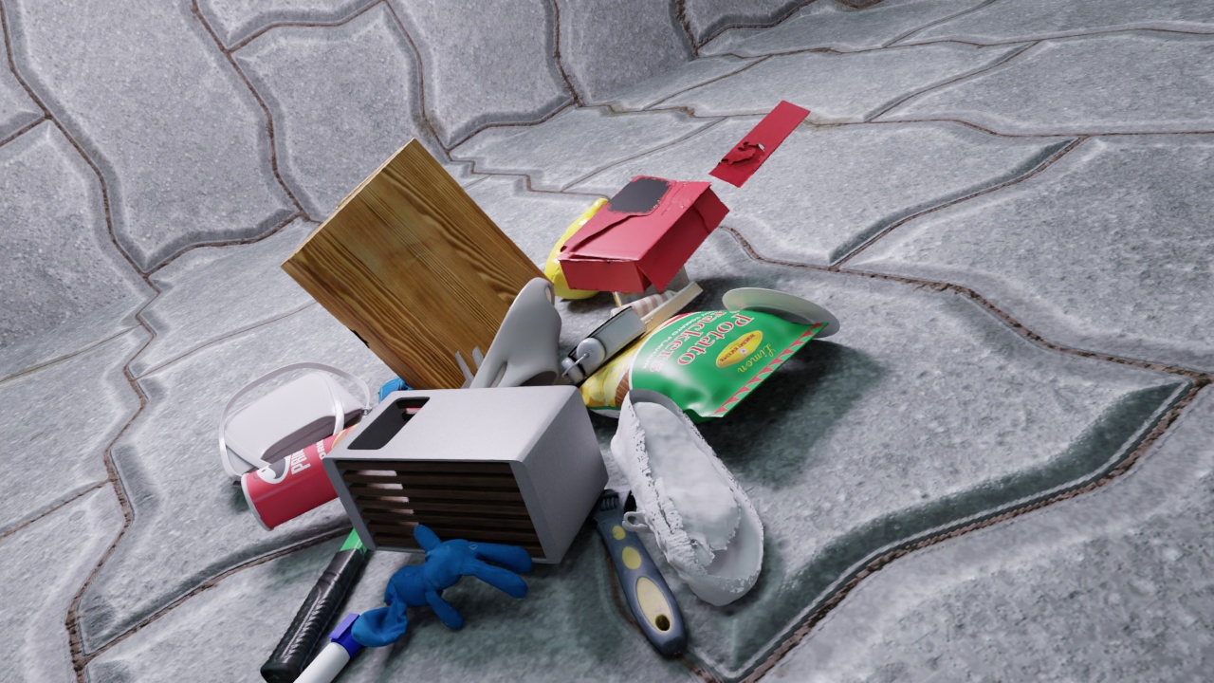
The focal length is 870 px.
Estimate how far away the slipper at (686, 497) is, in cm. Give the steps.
Edges: (619, 415), (751, 589)
Physical size across the view ≈ 19.2 cm
Size in the image = sqrt((751 - 619)^2 + (589 - 415)^2) = 218 px
Depth = focal length * physical size / size in the image = 870 * 19.2 / 218 = 76.6 cm
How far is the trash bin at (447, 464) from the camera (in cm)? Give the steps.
Edges: (331, 484), (608, 473)
Physical size across the view ≈ 26.6 cm
Size in the image = sqrt((608 - 331)^2 + (484 - 473)^2) = 277 px
Depth = focal length * physical size / size in the image = 870 * 26.6 / 277 = 83.5 cm
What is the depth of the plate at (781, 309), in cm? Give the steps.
Edges: (725, 293), (839, 328)
Physical size across the view ≈ 13.6 cm
Size in the image = sqrt((839 - 725)^2 + (328 - 293)^2) = 119 px
Depth = focal length * physical size / size in the image = 870 * 13.6 / 119 = 99.4 cm
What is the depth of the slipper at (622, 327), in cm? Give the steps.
Edges: (562, 380), (695, 282)
Physical size across the view ≈ 21.3 cm
Size in the image = sqrt((695 - 562)^2 + (380 - 282)^2) = 165 px
Depth = focal length * physical size / size in the image = 870 * 21.3 / 165 = 112.3 cm
